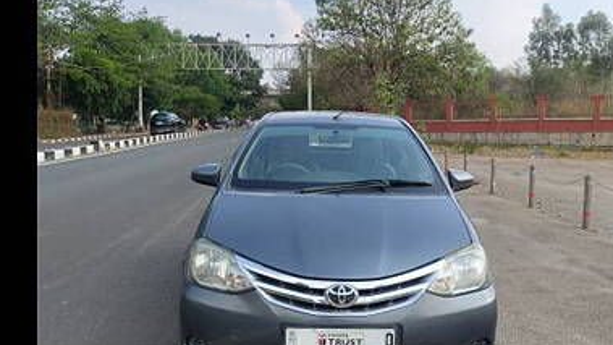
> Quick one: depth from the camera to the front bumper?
The image puts the front bumper at a depth of 3.36 m.
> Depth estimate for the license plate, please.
The estimated depth of the license plate from the camera is 3.33 m.
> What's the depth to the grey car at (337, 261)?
The grey car at (337, 261) has a depth from the camera of 3.47 m.
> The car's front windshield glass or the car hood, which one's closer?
Between the car hood and the car's front windshield glass, the one that comes first in depth is the car hood.
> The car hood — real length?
The estimate for the length of the car hood is 1.47 m.
